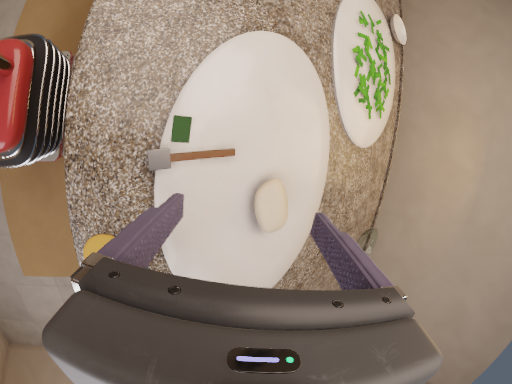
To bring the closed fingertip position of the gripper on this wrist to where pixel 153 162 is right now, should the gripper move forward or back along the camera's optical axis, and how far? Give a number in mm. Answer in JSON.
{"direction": "forward", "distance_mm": 298}

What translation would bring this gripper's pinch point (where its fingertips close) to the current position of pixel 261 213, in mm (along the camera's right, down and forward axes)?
(24, 45, 464)

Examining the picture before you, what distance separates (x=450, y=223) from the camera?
4.535ft

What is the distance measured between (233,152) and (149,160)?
0.23 m

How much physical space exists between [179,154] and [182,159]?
0.052ft

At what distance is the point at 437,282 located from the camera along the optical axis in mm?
1425

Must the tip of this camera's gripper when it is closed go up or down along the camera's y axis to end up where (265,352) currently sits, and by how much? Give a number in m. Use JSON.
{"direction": "down", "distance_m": 0.019}

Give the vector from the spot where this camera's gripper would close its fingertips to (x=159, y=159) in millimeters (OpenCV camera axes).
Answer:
(-240, -105, 304)

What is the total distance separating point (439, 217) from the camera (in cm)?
148.2

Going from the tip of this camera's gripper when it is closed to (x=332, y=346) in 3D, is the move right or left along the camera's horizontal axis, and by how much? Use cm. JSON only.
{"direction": "right", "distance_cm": 2.9}

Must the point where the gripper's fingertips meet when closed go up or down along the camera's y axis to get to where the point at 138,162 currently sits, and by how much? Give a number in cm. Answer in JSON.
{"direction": "up", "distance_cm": 10.0}

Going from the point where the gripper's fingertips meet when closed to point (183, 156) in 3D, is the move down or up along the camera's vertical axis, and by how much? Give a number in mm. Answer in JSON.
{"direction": "up", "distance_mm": 115}

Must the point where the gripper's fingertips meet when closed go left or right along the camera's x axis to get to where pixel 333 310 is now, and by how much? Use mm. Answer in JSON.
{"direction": "right", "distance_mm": 34}

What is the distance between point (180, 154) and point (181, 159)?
14 millimetres

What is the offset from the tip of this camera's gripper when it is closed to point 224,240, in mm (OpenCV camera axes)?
(-97, 138, 491)

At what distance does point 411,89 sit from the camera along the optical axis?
5.342ft

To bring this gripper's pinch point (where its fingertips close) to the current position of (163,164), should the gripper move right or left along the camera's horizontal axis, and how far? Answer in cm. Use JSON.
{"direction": "left", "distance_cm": 23.2}

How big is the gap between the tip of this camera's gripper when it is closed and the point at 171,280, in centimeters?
14.0

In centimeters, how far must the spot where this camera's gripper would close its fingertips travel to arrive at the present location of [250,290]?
13.6

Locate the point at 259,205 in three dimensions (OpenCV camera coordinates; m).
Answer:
(0.011, 0.042, 0.667)
